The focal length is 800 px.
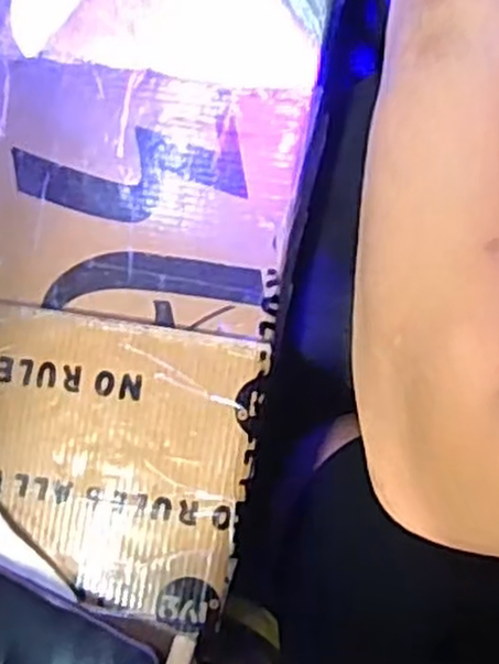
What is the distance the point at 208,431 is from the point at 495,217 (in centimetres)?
19.7

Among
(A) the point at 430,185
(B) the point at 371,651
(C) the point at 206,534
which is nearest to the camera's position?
(A) the point at 430,185

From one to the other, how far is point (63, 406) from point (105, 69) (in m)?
0.18

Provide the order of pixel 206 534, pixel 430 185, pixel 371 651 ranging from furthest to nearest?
pixel 371 651 > pixel 206 534 > pixel 430 185

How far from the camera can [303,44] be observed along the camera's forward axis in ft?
1.42

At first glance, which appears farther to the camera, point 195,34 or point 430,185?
point 195,34

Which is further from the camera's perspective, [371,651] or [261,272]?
[371,651]

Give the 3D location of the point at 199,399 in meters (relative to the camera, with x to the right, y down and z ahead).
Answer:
(-0.026, 0.035, 0.407)

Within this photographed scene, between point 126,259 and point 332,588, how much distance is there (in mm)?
265

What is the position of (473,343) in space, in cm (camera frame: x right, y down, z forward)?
(6.4, 0.5, 24.6)

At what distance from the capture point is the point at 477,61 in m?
0.26

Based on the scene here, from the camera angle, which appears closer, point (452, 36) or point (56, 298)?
point (452, 36)

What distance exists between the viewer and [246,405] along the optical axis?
1.337 ft

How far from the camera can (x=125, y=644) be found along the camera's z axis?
0.37m

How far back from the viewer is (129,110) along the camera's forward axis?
0.43 metres

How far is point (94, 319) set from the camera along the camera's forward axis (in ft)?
1.35

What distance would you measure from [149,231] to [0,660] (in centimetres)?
23.2

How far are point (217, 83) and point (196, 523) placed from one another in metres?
0.22

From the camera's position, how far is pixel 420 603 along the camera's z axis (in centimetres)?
51.6

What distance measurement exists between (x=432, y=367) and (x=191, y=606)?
0.21 metres

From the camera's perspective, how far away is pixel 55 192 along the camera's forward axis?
0.43 m

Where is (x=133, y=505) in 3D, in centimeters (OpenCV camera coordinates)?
(-6.0, 9.1, 40.4)

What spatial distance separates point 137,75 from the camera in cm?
43.2
